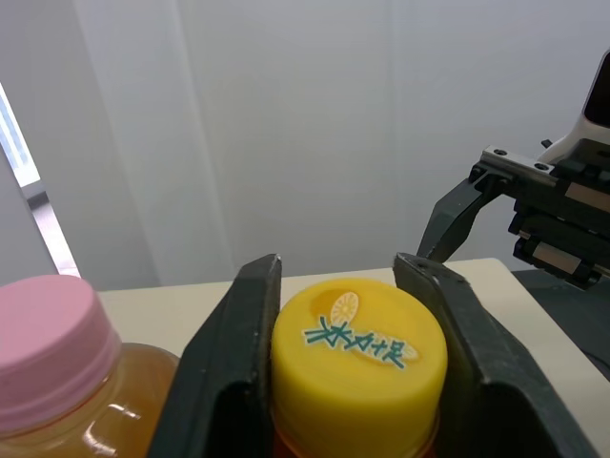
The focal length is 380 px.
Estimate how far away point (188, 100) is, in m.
0.772
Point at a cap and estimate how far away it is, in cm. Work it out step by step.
Position in the image: (358, 348)
Edge pixels: (272, 368), (445, 368)
Size in pixels = 445 - 272 = 173 px
Physical size ≈ 2.9 cm
Depth = focal length × physical size / size in pixels = 380 × 2.9 / 173 = 6.4 cm
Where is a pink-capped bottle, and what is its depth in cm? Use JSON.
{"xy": [83, 393], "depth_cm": 8.6}
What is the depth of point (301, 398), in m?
0.060
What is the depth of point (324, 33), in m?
0.771
